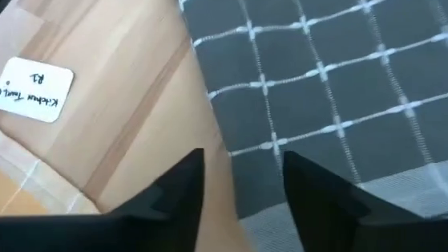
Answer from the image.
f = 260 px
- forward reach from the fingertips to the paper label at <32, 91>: 59 mm
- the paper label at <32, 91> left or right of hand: left
